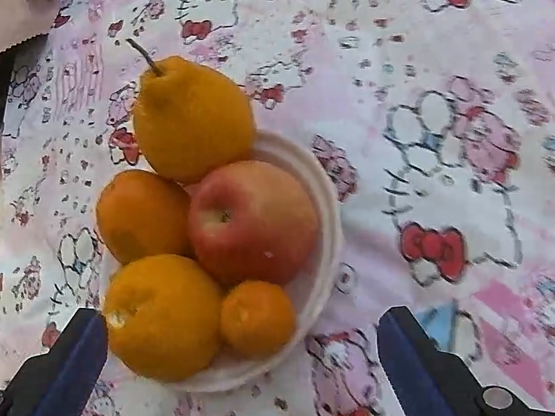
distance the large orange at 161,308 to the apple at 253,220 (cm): 7.3
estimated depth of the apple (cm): 24.0
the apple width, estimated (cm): 8.0
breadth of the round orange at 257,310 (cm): 4.3
